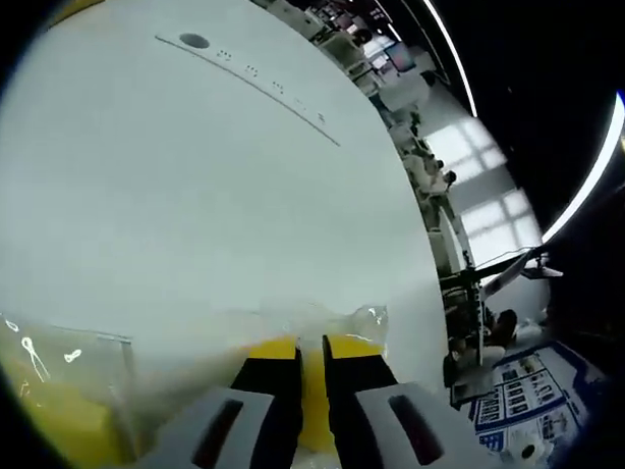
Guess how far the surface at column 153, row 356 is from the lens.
6.8cm, roughly.
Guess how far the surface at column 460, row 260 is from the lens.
175.5cm, roughly.
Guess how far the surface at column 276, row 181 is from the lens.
17.5cm, roughly.
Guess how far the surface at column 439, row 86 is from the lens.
417.1cm, roughly.
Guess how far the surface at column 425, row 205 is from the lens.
400.5cm, roughly.
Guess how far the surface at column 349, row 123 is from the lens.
39.6cm, roughly.
